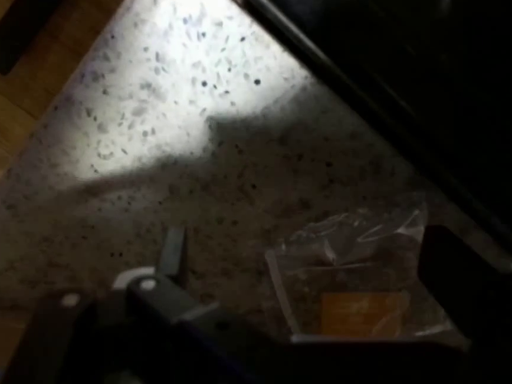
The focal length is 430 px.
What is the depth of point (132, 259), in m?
0.20
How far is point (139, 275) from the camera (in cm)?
11.8
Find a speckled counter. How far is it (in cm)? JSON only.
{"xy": [170, 108], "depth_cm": 17.7}
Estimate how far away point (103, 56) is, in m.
0.17
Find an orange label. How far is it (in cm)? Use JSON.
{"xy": [361, 314], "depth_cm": 20.3}
